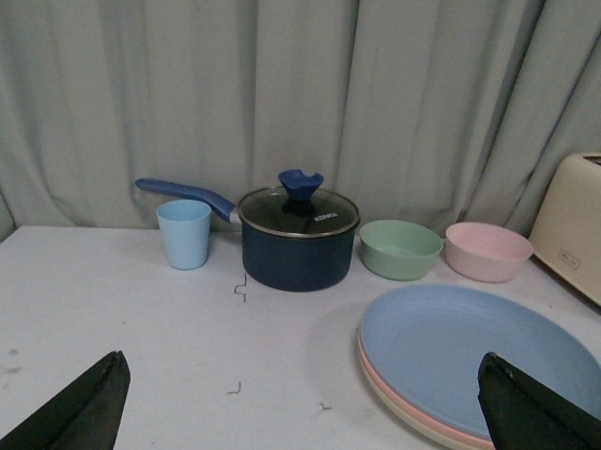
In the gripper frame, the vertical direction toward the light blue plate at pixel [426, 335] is down.
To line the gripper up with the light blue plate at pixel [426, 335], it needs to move 19 cm right.
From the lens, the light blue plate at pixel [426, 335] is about 50 cm away.
